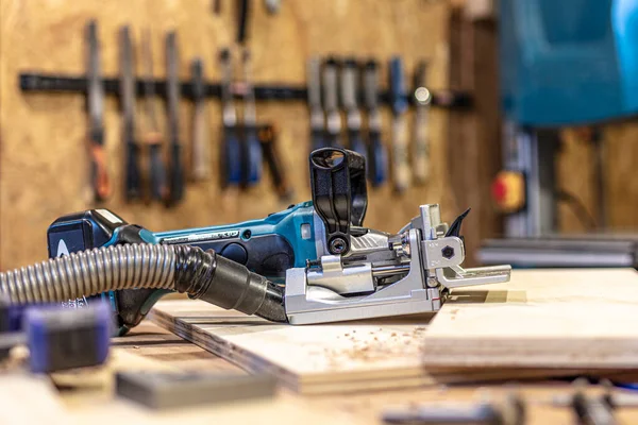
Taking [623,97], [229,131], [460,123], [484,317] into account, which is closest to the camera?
[484,317]

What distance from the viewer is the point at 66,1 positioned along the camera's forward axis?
10.0 feet

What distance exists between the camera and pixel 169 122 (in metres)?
3.22

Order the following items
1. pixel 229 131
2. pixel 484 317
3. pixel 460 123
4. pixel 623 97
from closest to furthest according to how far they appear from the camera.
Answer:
1. pixel 484 317
2. pixel 623 97
3. pixel 229 131
4. pixel 460 123

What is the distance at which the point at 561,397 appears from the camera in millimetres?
878

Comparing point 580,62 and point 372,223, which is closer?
point 580,62

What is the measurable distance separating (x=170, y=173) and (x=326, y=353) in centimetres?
219

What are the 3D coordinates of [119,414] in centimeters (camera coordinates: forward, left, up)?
(84, 21, -21)

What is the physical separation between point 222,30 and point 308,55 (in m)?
0.40

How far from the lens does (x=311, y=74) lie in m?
3.48

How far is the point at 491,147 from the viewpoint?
13.0 feet

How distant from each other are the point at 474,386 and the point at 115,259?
1.81 feet

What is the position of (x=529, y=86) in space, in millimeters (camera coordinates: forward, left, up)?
(3074, -793, 476)

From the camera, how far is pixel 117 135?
3150 mm

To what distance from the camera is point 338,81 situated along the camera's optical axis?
3.54 metres

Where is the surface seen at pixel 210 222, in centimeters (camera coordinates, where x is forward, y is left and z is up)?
(334, 45, -4)

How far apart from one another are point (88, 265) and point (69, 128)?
6.57 feet

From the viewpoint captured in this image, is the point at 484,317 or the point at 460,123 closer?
the point at 484,317

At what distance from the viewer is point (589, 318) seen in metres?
1.13

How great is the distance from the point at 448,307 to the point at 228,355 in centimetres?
36

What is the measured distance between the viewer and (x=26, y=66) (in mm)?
2986

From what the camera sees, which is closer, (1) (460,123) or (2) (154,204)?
(2) (154,204)

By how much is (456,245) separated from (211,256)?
405 mm
